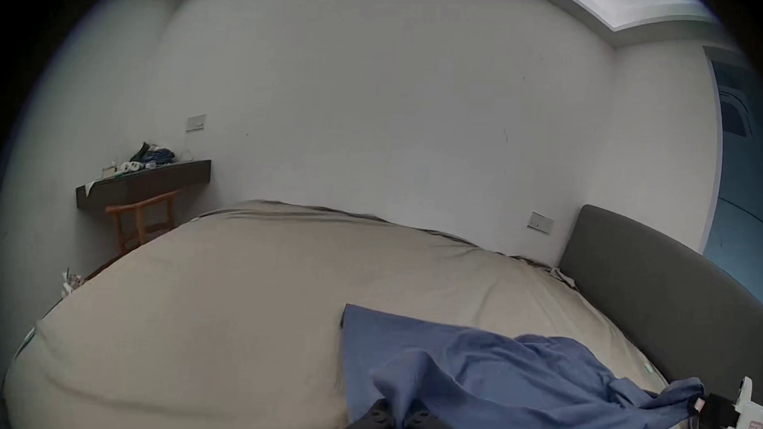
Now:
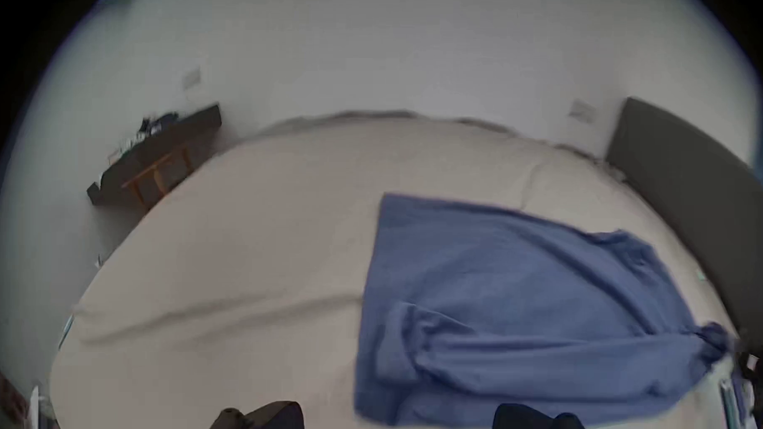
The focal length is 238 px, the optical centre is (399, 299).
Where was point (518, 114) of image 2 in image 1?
[479, 226]
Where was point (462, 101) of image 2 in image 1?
[430, 211]
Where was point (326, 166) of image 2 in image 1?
[296, 272]
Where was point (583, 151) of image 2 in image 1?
[537, 261]
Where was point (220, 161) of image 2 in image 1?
[200, 226]
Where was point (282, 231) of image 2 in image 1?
[249, 343]
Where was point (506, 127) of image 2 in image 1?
[467, 238]
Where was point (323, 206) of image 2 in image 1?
[288, 324]
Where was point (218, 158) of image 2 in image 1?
[199, 221]
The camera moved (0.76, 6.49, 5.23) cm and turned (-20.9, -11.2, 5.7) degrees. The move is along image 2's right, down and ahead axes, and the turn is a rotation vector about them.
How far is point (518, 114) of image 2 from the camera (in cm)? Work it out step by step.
Match in image 1: (479, 226)
Lens distortion: too large to triangulate
Estimated depth ≈ 86.9 cm
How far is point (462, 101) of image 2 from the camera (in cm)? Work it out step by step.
Match in image 1: (430, 211)
Lens distortion: too large to triangulate
Estimated depth ≈ 86.9 cm
